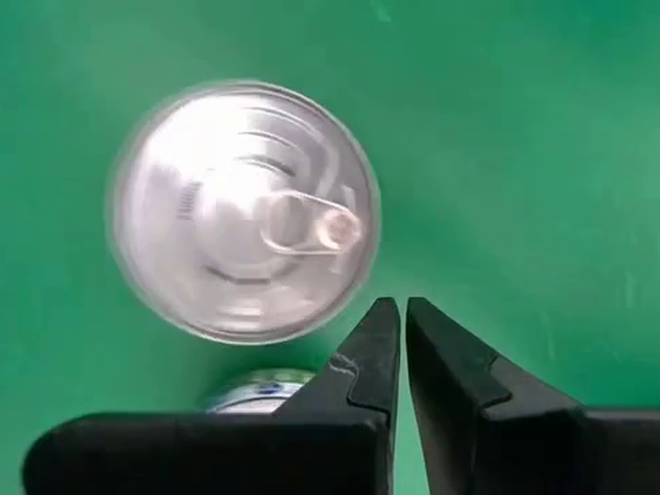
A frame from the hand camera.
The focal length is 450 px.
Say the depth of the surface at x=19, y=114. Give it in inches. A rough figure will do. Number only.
7
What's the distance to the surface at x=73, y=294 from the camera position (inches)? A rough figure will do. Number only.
7
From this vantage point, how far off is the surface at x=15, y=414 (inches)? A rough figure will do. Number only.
8
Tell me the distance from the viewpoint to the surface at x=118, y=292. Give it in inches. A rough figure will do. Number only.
7
